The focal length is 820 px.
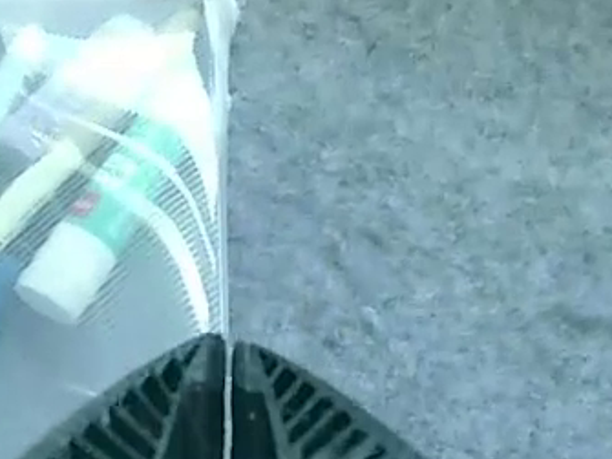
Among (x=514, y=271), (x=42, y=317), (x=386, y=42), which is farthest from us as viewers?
(x=386, y=42)

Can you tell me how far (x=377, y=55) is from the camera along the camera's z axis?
0.954 feet

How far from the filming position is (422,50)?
294 millimetres

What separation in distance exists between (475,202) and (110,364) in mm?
125

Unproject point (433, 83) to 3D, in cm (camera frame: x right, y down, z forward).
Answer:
(4.5, -5.1, 28.8)

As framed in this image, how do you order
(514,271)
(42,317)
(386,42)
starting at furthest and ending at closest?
(386,42) → (514,271) → (42,317)

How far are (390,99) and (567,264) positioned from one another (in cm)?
8.0

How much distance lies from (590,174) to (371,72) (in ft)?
0.27

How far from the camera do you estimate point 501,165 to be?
0.907 feet

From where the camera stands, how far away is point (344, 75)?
285mm

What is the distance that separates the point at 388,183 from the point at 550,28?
0.317ft

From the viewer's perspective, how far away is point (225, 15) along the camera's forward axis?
0.929 feet

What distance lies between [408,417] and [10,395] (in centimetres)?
10.9

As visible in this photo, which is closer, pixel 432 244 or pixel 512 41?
pixel 432 244

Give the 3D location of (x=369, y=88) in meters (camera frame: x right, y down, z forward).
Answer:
(0.022, -0.049, 0.284)

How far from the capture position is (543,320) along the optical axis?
252 mm

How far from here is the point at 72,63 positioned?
266mm

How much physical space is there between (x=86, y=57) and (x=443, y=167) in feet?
0.40

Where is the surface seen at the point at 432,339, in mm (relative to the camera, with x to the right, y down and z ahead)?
(37, 32, 245)

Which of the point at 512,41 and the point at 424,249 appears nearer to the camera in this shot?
the point at 424,249

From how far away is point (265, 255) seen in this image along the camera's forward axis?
0.820 ft

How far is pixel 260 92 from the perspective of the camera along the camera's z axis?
0.909 feet
